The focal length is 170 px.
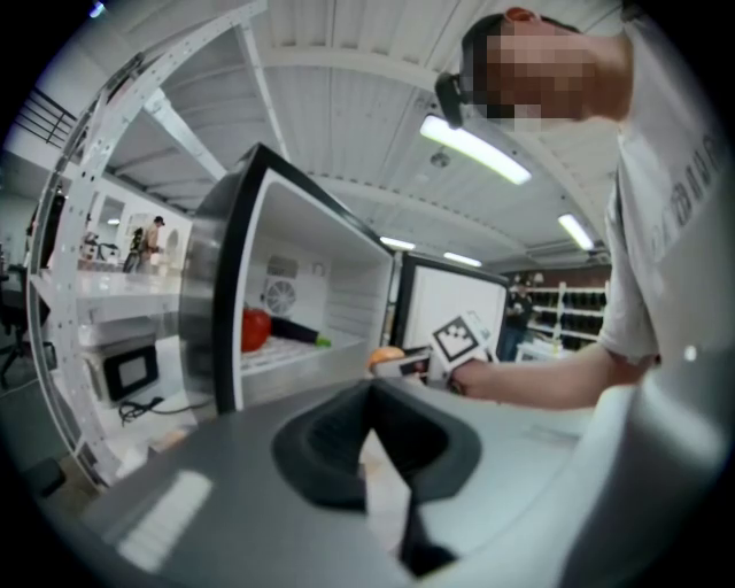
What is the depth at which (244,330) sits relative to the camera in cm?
22.6

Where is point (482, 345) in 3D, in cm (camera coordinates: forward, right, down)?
(20.5, 15.3, 6.7)

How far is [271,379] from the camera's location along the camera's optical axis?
402 millimetres

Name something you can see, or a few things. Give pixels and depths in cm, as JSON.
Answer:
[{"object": "mango", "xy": [386, 355], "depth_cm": 30.9}, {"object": "apple", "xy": [255, 329], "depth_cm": 24.0}]

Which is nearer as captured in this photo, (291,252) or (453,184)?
(291,252)

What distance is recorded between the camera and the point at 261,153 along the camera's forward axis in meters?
0.129

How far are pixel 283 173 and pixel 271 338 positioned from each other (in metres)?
0.308

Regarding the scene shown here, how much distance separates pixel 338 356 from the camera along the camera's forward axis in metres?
0.526

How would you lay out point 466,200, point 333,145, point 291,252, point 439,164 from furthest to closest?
point 466,200 > point 333,145 > point 439,164 > point 291,252

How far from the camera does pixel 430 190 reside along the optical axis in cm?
243.3

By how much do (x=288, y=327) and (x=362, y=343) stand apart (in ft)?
0.724

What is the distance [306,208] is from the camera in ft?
0.714

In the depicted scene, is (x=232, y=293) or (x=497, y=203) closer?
(x=232, y=293)

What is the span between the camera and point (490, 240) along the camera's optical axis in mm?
3433

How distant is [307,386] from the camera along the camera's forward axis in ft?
1.490

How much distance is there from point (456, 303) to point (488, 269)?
5.057 m

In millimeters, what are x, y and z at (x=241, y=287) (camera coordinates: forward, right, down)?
(145, -123, -7)

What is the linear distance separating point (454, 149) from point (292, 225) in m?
2.284
